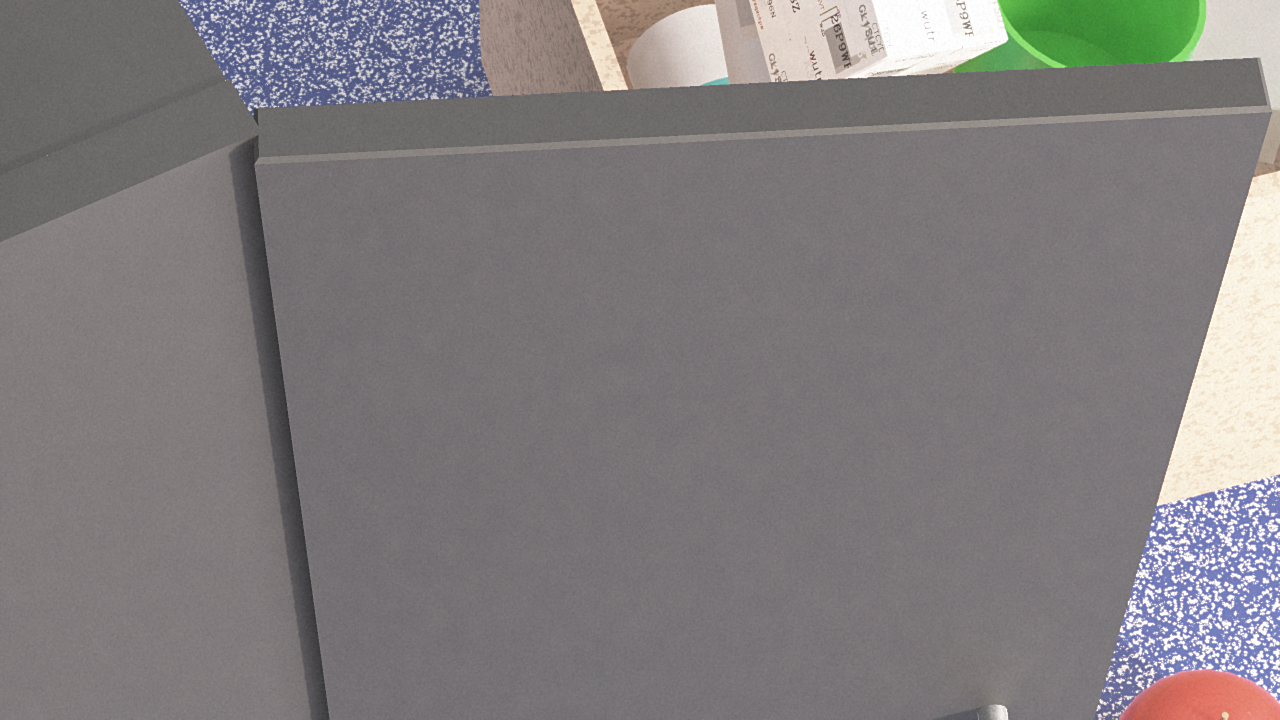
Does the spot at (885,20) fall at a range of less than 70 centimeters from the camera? No
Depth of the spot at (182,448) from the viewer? 75.4 centimeters
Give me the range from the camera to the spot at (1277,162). 148.9 centimeters
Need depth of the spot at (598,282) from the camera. 71.9 centimeters
